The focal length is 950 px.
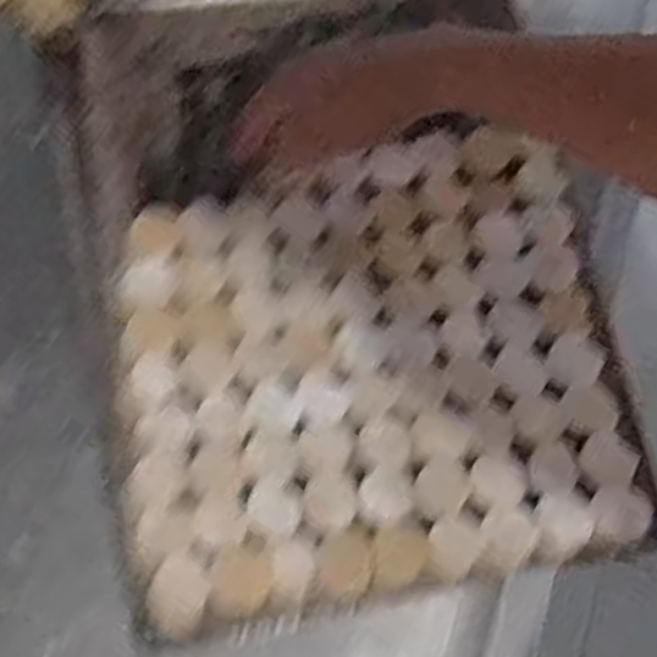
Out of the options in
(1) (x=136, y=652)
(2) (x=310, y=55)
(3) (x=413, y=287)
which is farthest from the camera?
(2) (x=310, y=55)

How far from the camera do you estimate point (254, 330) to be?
59.8 centimetres

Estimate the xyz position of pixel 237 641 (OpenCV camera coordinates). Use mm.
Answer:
(-54, 183, 559)

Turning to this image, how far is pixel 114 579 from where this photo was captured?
1.863 feet

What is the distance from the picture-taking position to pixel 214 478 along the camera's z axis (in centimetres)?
57.1

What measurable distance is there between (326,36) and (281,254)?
0.180m

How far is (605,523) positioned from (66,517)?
1.054 ft

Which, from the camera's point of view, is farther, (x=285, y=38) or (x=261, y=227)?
(x=285, y=38)

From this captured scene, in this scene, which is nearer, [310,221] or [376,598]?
[376,598]

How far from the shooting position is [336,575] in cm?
56.2

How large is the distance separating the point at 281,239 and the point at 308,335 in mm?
69

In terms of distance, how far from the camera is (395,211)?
63.5 centimetres

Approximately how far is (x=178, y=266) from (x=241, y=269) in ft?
0.131

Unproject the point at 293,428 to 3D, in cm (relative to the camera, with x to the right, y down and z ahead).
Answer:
(-2.1, 6.0, 57.9)

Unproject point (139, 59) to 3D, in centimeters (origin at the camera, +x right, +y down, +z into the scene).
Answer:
(-14.2, -20.3, 71.5)

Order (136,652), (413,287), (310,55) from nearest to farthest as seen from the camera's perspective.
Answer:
(136,652) < (413,287) < (310,55)

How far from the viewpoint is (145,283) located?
2.001 feet

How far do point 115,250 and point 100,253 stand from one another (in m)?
0.010

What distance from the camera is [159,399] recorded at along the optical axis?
0.587 metres

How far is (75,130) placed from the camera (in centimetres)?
68.6

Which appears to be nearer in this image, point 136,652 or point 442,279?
point 136,652

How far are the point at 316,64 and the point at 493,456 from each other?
0.308 metres

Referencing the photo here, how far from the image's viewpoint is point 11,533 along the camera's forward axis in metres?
0.577
